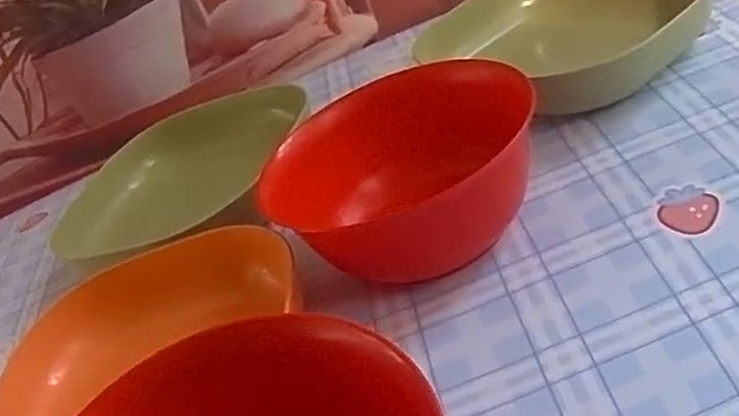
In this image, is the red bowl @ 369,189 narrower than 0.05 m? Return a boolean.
false
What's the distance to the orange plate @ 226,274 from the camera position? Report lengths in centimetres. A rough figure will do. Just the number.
35
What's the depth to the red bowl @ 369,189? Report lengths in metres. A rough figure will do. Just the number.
0.37
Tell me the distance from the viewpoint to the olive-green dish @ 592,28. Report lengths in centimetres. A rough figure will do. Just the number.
44
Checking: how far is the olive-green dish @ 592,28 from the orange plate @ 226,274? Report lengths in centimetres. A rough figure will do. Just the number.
24
